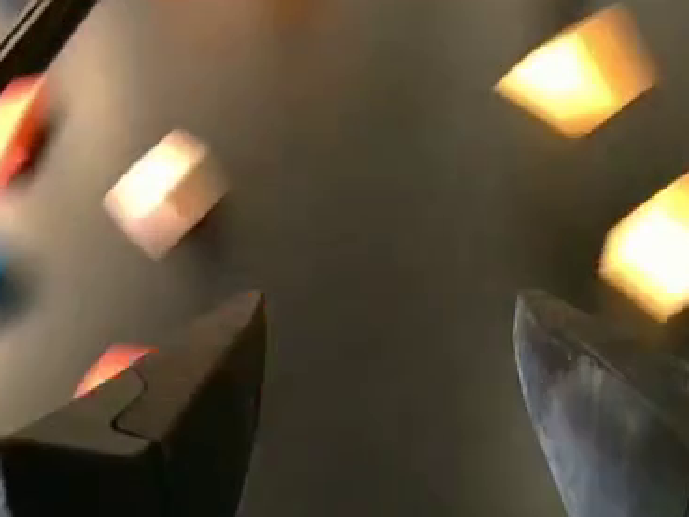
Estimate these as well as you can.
What's the z-distance of the orange-red block near (8, 133) from the camera? -> 36.1 centimeters
Width of the tan cube near (585, 73) please. -> 4.6 centimeters
